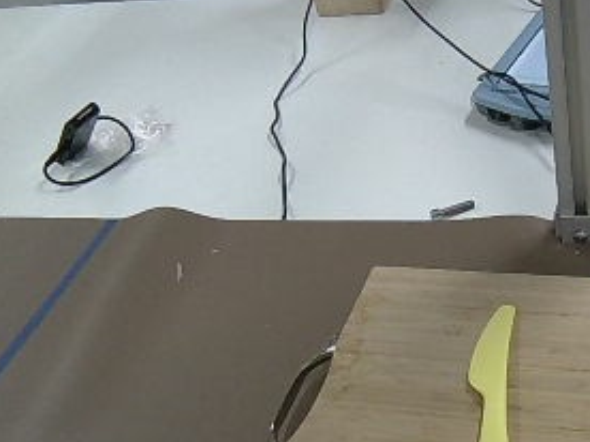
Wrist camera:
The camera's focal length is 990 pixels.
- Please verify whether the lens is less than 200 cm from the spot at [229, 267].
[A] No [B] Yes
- [B] Yes
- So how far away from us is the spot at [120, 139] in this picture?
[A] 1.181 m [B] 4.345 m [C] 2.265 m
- [A] 1.181 m
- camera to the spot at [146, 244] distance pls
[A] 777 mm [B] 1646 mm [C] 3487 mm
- [A] 777 mm
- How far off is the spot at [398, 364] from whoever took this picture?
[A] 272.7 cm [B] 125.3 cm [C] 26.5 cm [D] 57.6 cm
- [D] 57.6 cm
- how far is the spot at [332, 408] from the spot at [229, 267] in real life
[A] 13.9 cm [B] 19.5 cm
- [B] 19.5 cm
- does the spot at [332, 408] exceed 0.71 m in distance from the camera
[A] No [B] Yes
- [A] No
